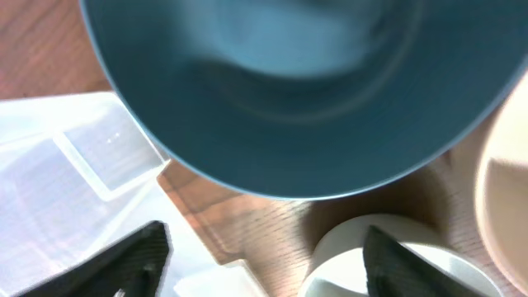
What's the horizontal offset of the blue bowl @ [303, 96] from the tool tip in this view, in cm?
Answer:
2.6 to the right
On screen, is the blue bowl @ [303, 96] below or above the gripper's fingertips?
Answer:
above
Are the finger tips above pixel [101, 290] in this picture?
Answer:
yes
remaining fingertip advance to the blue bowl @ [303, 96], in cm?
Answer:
9.5
